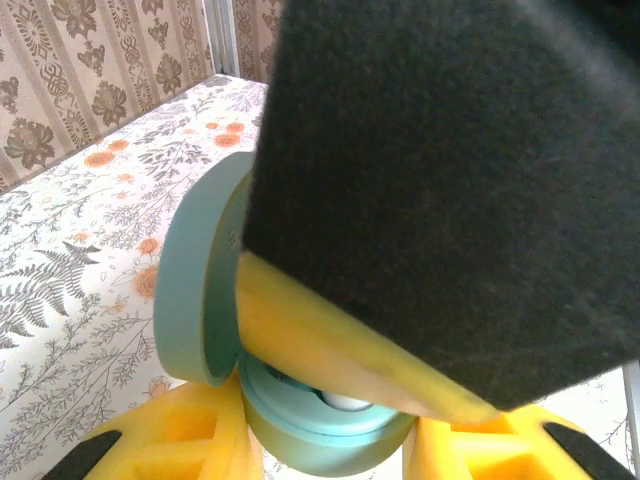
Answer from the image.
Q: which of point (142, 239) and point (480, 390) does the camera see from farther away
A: Point (142, 239)
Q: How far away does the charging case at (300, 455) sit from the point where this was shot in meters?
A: Approximately 0.057 m
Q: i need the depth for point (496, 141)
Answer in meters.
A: Approximately 0.032 m
